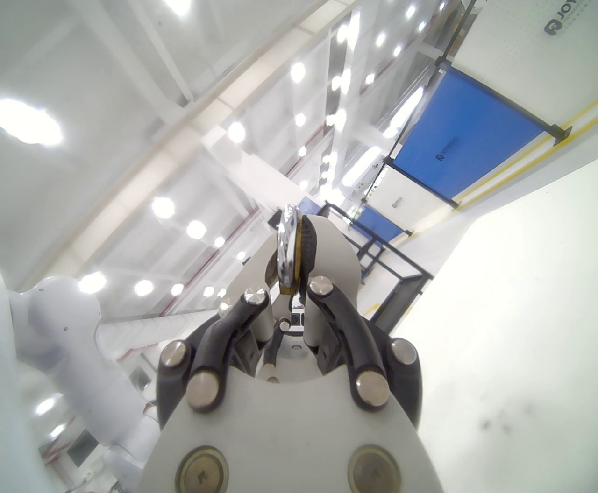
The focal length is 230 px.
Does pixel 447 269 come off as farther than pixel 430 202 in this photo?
No

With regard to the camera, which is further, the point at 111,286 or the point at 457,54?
the point at 111,286

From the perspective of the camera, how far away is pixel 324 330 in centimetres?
9.0

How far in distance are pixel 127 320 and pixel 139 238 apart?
6.318ft

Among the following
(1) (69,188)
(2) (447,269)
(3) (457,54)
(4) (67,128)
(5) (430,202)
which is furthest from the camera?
(5) (430,202)

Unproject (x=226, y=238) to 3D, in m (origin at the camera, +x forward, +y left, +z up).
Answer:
(5.517, 1.692, -0.003)

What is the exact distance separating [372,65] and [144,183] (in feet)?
15.249

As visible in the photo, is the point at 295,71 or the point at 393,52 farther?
the point at 393,52

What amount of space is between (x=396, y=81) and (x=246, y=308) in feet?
21.161

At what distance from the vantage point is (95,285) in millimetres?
2976

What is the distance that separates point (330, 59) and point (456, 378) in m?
5.059

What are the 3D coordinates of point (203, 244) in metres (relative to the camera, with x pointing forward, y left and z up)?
(4.952, 2.017, -0.136)

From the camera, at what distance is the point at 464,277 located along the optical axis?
1.433ft

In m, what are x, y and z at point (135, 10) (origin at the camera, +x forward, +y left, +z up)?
(1.664, 1.319, 1.877)

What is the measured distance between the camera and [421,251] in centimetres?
296.4

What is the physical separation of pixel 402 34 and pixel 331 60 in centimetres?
164.8

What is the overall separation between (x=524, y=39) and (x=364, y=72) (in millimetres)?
3515

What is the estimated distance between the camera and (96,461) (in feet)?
11.621

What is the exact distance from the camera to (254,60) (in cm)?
283.4

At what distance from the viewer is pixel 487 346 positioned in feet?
0.882

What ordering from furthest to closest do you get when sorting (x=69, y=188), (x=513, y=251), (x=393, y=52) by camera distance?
(x=393, y=52) > (x=69, y=188) > (x=513, y=251)

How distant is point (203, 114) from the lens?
2.820 metres

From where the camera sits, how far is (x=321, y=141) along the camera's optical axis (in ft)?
18.282
